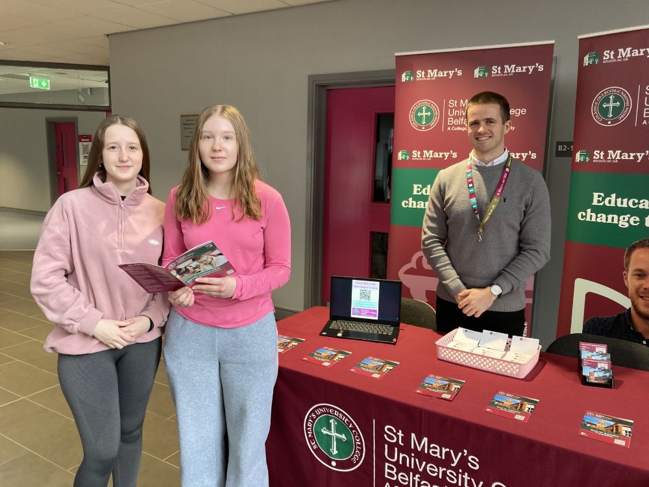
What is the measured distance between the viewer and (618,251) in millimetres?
2828

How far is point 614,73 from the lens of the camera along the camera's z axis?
2.76m

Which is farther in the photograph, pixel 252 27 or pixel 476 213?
pixel 252 27

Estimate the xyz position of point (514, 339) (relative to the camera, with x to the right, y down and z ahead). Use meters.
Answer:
(0.70, 0.36, 1.88)

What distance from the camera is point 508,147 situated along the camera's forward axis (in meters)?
3.33

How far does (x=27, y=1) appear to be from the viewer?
4508mm

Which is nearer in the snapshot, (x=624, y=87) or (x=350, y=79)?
(x=624, y=87)

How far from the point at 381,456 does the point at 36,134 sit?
12.4 m

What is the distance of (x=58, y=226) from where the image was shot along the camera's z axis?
63.9 inches

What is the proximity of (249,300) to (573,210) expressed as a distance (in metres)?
2.22

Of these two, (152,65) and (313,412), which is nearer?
(313,412)

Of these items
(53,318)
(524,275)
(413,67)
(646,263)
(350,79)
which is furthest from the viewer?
(350,79)

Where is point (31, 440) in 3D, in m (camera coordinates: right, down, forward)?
(-1.59, 1.07, 2.74)

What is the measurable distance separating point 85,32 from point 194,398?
214 inches

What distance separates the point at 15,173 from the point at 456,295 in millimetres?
12805

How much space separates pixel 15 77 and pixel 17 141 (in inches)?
191

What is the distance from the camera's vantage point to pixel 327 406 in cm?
170

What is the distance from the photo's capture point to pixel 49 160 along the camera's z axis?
37.1 feet

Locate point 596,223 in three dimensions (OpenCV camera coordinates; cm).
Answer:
(155, -11, 290)

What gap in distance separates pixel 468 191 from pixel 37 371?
325 centimetres

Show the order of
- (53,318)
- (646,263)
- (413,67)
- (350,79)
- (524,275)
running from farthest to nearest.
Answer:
1. (350,79)
2. (413,67)
3. (646,263)
4. (524,275)
5. (53,318)

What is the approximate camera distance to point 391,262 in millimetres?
3838

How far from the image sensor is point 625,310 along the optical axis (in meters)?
2.76
